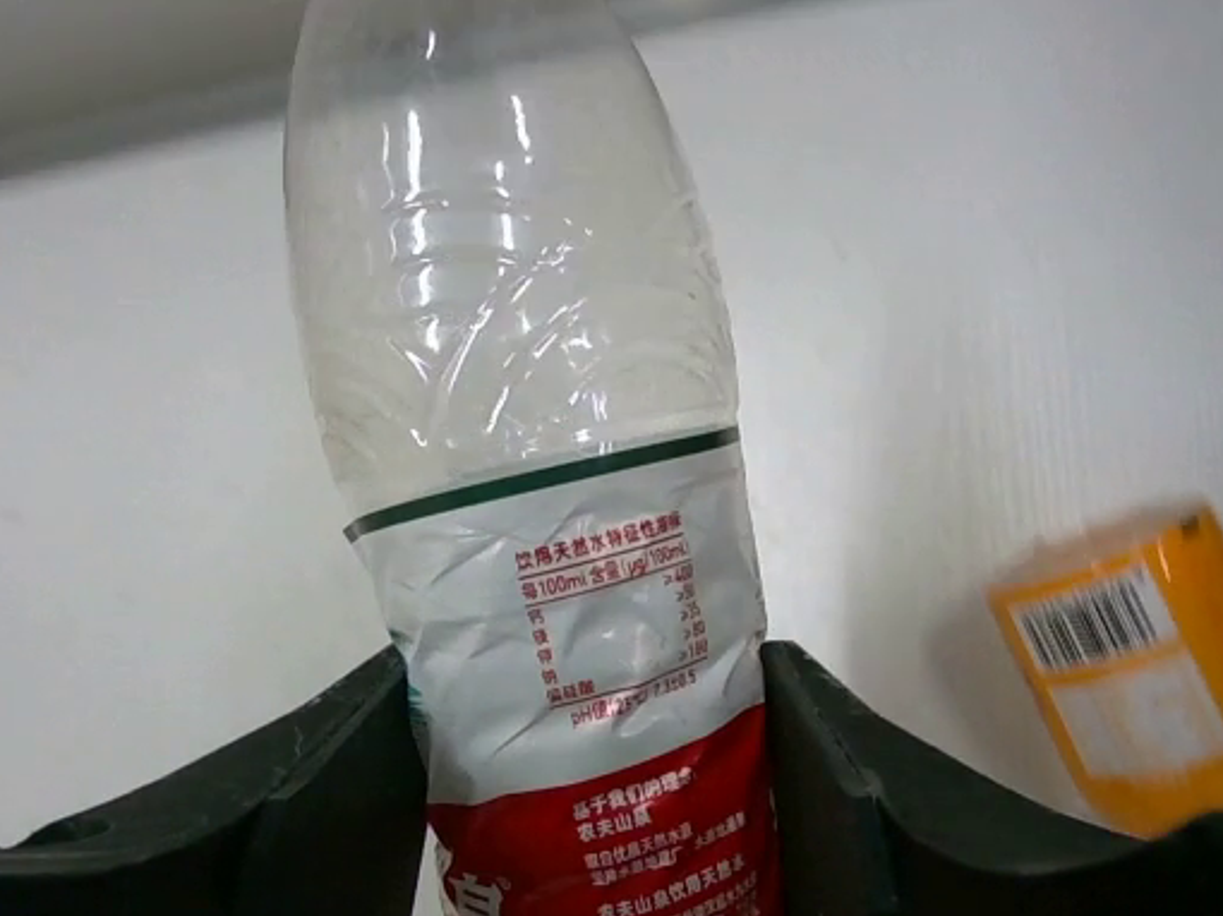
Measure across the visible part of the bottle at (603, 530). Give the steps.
Real size: about 5.0 cm
Endpoints: (369, 570), (745, 507)
Apparent size = sqrt((745 - 369)^2 + (570 - 507)^2) = 381 px
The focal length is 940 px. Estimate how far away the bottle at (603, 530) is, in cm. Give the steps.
Depth = focal length * real size / apparent size = 940 * 5.0 / 381 = 12.3 cm
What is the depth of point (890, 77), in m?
0.366
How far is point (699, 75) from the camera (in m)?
0.394
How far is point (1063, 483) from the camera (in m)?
0.320
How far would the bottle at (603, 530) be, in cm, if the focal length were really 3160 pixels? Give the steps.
Depth = focal length * real size / apparent size = 3160 * 5.0 / 381 = 41.5 cm
